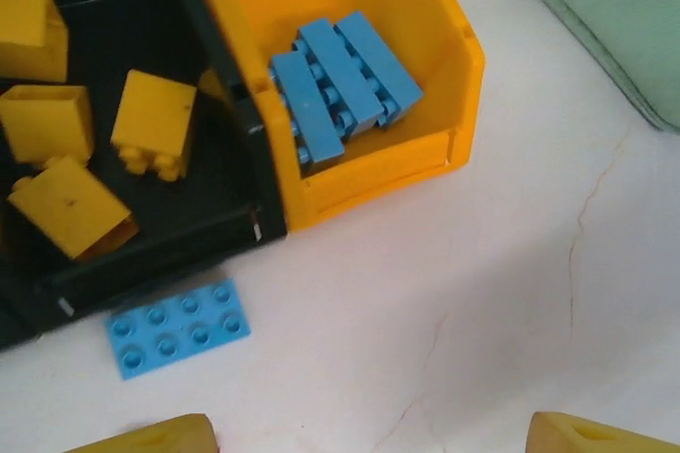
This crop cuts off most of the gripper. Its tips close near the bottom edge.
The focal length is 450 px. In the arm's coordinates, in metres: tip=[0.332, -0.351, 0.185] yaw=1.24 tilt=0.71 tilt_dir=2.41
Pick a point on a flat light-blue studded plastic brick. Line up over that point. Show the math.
Flat light-blue studded plastic brick: pixel (178, 328)
Going straight down, the gripper lands at: (275, 389)
Gap right in the picture ≈ -0.051 m
Gap up in the picture ≈ 0.032 m
Picture right, in the arm's axes = (cos(yaw), sin(yaw)) = (cos(1.24), sin(1.24)) = (0.325, 0.946)
Picture up, in the arm's axes = (-sin(yaw), cos(yaw)) = (-0.946, 0.325)
Move = gap right * picture right + gap up * picture up = -0.051 * (0.325, 0.946) + 0.032 * (-0.946, 0.325) = (-0.047, -0.038) m
Goal = tip + move = (0.332, -0.351) + (-0.047, -0.038) = (0.285, -0.389) m
Length of the move = sqrt((-0.047)^2 + (-0.038)^2) = 0.060 m
Lined up before moving (within 0.02 m)? 0.060 >= 0.02, so no
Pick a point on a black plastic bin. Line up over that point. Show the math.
Black plastic bin: pixel (169, 251)
Going straight down, the gripper lands at: (275, 389)
Gap right in the picture ≈ -0.056 m
Gap up in the picture ≈ 0.065 m
Picture right, in the arm's axes = (cos(yaw), sin(yaw)) = (cos(1.24), sin(1.24)) = (0.325, 0.946)
Picture up, in the arm's axes = (-sin(yaw), cos(yaw)) = (-0.946, 0.325)
Move = gap right * picture right + gap up * picture up = -0.056 * (0.325, 0.946) + 0.065 * (-0.946, 0.325) = (-0.080, -0.032) m
Goal = tip + move = (0.332, -0.351) + (-0.080, -0.032) = (0.252, -0.383) m
Length of the move = sqrt((-0.080)^2 + (-0.032)^2) = 0.086 m
Lined up before moving (within 0.02 m)? 0.086 >= 0.02, so no
